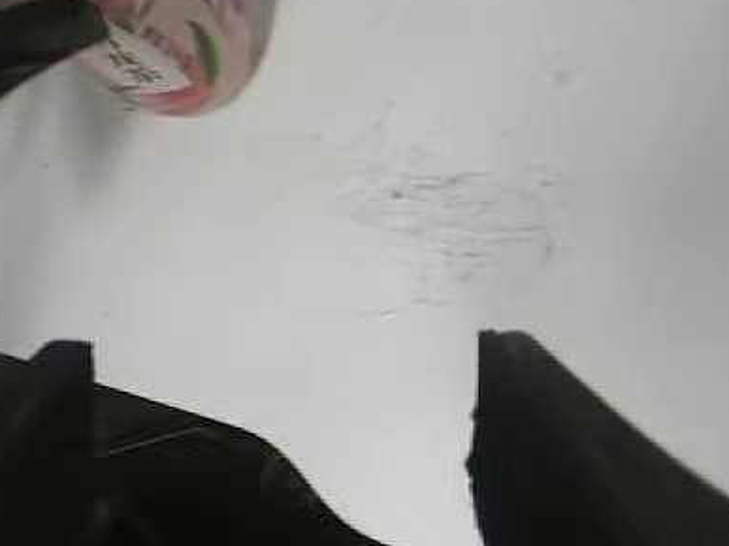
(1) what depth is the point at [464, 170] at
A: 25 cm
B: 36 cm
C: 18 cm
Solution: B
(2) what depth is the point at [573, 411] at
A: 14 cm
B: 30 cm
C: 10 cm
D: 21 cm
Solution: C
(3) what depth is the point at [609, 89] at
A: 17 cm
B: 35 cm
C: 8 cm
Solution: B
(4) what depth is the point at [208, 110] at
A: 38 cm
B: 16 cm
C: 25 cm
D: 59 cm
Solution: A
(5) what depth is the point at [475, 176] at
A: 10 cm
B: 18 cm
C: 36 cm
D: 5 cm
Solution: C
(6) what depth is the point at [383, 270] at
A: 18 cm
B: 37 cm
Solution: B
